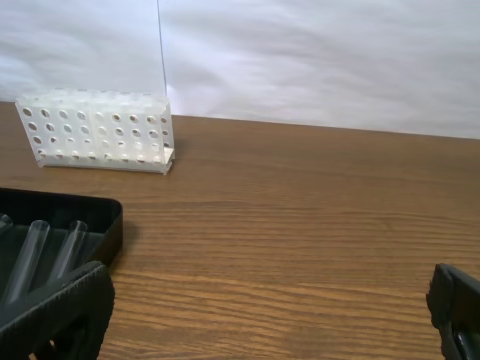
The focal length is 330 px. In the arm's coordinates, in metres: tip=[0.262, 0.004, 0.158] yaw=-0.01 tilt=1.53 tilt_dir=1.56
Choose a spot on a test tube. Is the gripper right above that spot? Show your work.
Test tube: at (25, 265)
Going straight down, the gripper lands: below the image
Gap right in the image ≈ -0.219 m
Gap up in the image ≈ 0.147 m
Image right, in the arm's axes = (cos(yaw), sin(yaw)) = (cos(-0.01), sin(-0.01)) = (1.000, -0.010)
Image up, in the arm's axes = (-sin(yaw), cos(yaw)) = (0.010, 1.000)
Move = gap right × image right + gap up × image up = -0.219 × (1.000, -0.010) + 0.147 × (0.010, 1.000) = (-0.218, 0.149) m
New position = tip + move = (0.262, 0.004) + (-0.218, 0.149) = (0.044, 0.153) m
Distance to move = √((-0.218)² + 0.149²) = 0.264 m
Lined up (within 0.02 m)? 0.264 ≥ 0.02, so no
